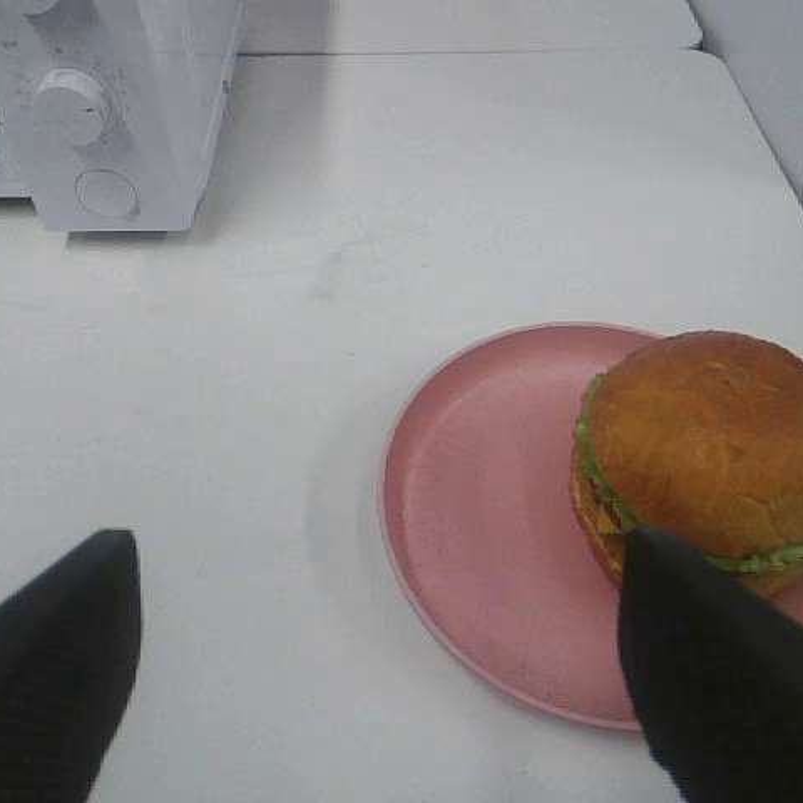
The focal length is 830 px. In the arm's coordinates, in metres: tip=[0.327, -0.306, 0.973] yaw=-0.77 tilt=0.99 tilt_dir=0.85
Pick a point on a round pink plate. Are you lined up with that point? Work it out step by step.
Round pink plate: at (497, 519)
Going straight down, the gripper lands: below the picture
Error right in the picture: about 0.042 m
Error up in the picture: about 0.127 m
Picture right, in the arm's axes = (cos(yaw), sin(yaw)) = (cos(-0.77), sin(-0.77)) = (0.718, -0.696)
Picture up, in the arm's axes = (-sin(yaw), cos(yaw)) = (0.696, 0.718)
Move = error right * picture right + error up * picture up = 0.042 * (0.718, -0.696) + 0.127 * (0.696, 0.718) = (0.119, 0.062) m
Target = tip + move = (0.327, -0.306) + (0.119, 0.062) = (0.446, -0.244) m
Length of the move = sqrt(0.119^2 + 0.062^2) = 0.134 m
Lined up (within 0.02 m)? 0.134 >= 0.02, so no
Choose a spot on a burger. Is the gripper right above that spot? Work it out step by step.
Burger: at (715, 442)
Going straight down, the gripper lands: below the picture
Error right in the picture: about 0.114 m
Error up in the picture: about 0.111 m
Picture right, in the arm's axes = (cos(yaw), sin(yaw)) = (cos(-0.77), sin(-0.77)) = (0.718, -0.696)
Picture up, in the arm's axes = (-sin(yaw), cos(yaw)) = (0.696, 0.718)
Move = error right * picture right + error up * picture up = 0.114 * (0.718, -0.696) + 0.111 * (0.696, 0.718) = (0.159, 0.000) m
Target = tip + move = (0.327, -0.306) + (0.159, 0.000) = (0.486, -0.306) m
Length of the move = sqrt(0.159^2 + 0.000^2) = 0.159 m
Lined up (within 0.02 m)? 0.159 >= 0.02, so no
